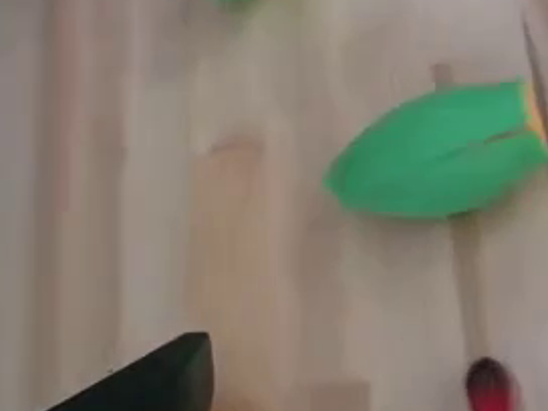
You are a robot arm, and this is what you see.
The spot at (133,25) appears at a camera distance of 41 centimetres.
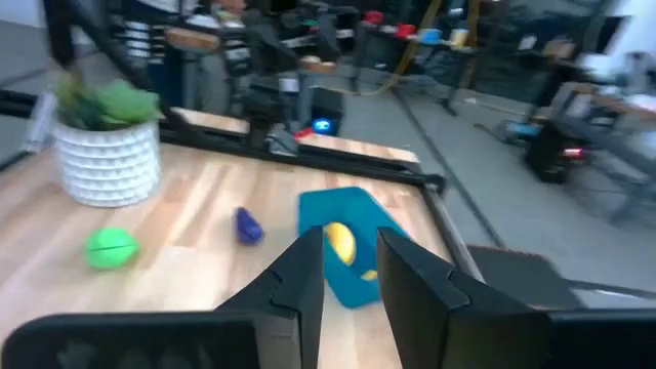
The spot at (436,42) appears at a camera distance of 419 centimetres.
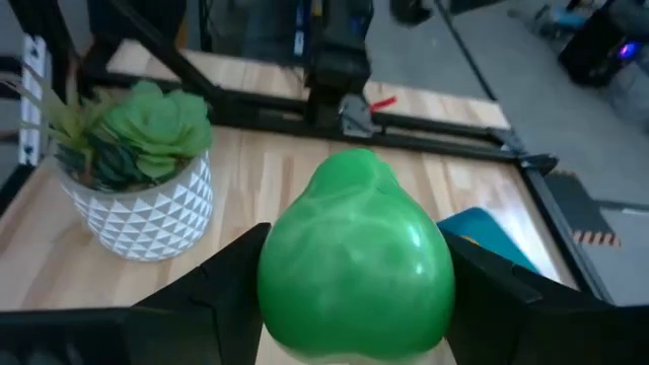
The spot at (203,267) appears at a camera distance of 7 centimetres.
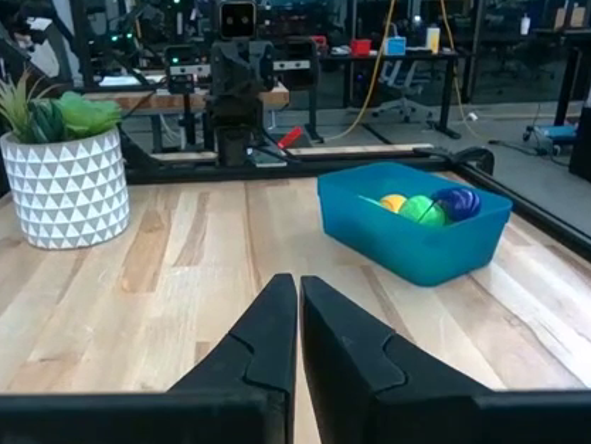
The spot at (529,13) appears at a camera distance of 453 centimetres.
